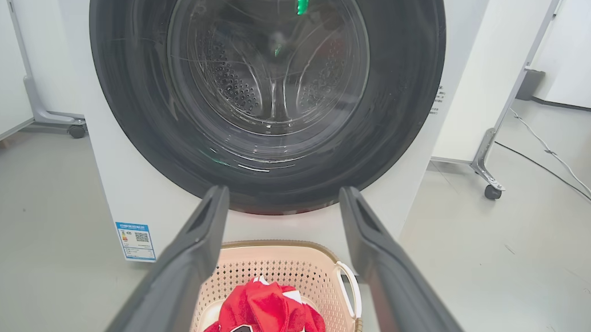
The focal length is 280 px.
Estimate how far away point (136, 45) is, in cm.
37.5
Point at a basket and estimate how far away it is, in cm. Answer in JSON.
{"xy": [295, 263], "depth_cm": 52.0}
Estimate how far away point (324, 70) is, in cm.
43.0
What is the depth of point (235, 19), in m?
0.413
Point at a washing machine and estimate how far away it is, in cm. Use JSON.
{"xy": [269, 58], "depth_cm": 44.2}
